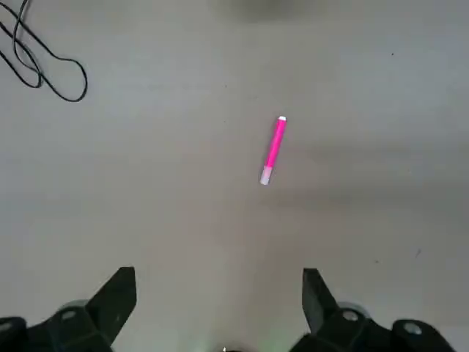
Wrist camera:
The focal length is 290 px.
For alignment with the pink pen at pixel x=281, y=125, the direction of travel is right.
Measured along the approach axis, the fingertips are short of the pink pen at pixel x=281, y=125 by 0.388 m.
